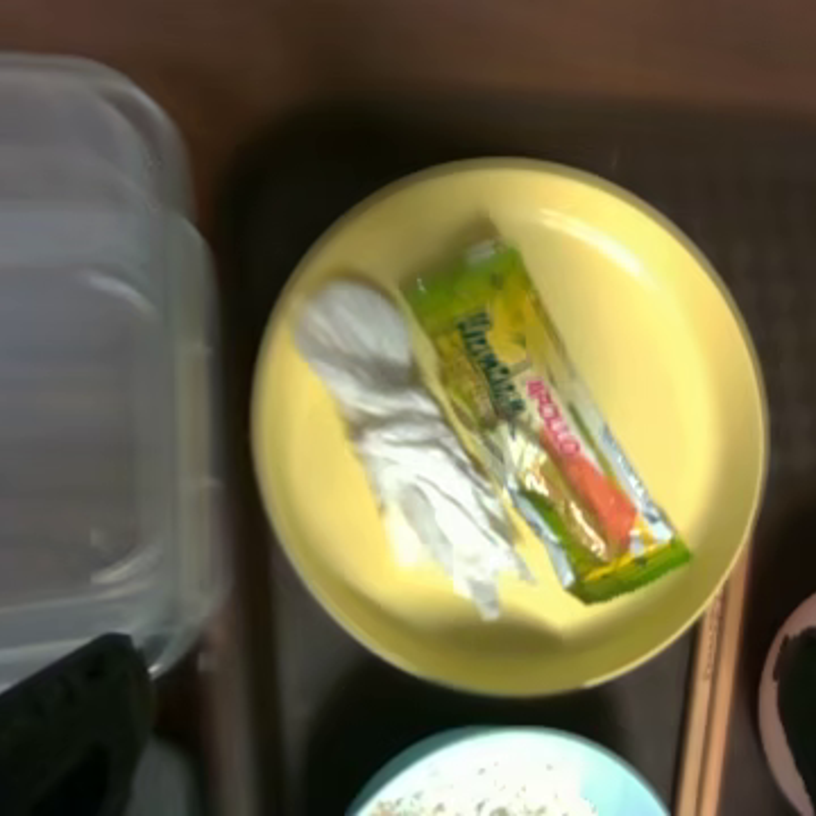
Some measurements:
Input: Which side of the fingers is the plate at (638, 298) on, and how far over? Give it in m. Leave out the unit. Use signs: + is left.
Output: -0.070
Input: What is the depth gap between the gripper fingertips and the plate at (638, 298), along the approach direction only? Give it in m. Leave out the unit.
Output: 0.205
